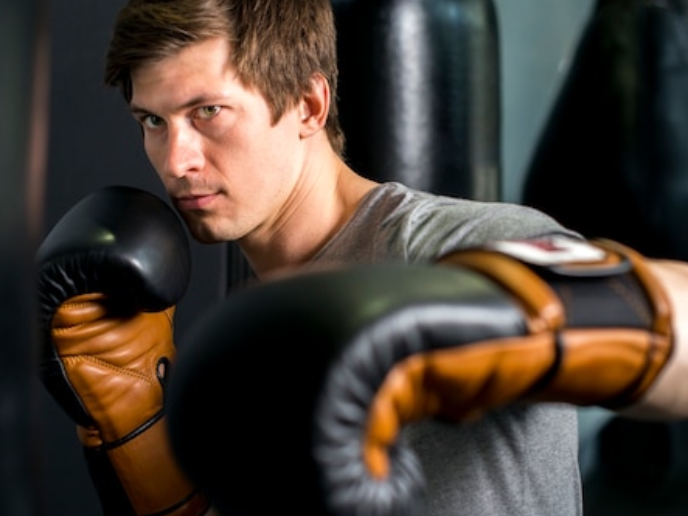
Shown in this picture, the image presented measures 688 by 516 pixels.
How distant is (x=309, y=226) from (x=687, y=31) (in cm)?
208

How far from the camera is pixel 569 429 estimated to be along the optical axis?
915 millimetres

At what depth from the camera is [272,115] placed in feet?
3.52

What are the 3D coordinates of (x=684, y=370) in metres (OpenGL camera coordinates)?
(0.20, -0.07, -0.61)

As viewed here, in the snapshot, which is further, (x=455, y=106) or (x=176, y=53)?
(x=455, y=106)

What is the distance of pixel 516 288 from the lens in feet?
1.80

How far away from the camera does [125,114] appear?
1677mm

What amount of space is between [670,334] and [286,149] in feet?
1.88

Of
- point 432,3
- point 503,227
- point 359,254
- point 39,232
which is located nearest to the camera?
point 39,232

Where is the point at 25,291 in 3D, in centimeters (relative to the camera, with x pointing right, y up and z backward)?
(-15, -2, -48)

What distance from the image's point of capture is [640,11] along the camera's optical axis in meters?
2.87

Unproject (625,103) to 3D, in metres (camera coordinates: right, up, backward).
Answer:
(0.77, 0.42, -2.87)

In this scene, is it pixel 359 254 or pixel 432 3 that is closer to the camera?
pixel 359 254

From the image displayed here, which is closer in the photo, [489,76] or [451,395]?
[451,395]

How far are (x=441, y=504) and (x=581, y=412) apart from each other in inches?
113

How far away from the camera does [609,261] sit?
2.00 feet

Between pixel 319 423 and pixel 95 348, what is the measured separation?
59 centimetres

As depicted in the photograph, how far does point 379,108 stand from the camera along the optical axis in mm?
1728

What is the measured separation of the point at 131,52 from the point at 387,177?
2.46 ft

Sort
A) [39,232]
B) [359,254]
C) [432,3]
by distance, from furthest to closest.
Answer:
[432,3]
[359,254]
[39,232]

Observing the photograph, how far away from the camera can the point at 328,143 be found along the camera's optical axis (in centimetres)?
116

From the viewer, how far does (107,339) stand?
1003 millimetres

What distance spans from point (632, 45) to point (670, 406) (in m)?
2.42
